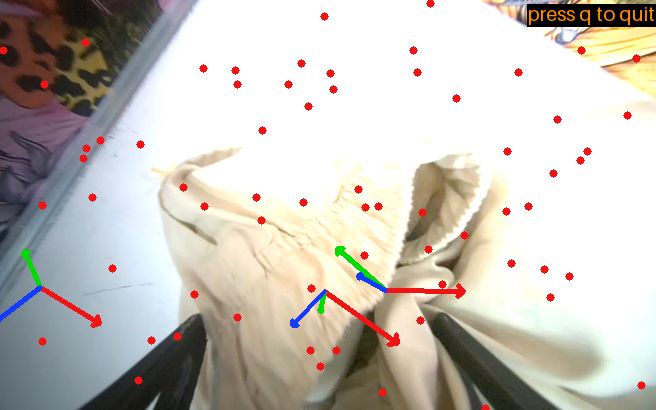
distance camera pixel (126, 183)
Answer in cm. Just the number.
15.6

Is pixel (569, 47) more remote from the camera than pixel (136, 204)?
Yes

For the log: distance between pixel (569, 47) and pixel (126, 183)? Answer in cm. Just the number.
42.0

